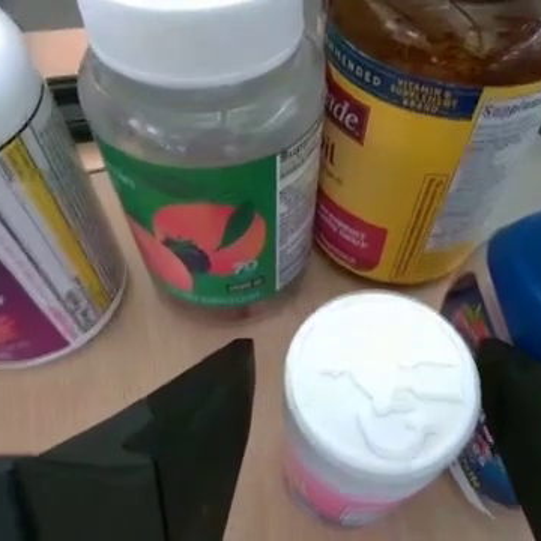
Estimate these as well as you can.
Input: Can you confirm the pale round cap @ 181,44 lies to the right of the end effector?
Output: No.
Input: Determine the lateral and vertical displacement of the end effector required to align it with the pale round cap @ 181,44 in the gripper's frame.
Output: 3.8 cm to the left, then 6.4 cm up.
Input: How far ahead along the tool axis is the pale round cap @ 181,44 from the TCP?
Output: Roughly 0.9 cm.
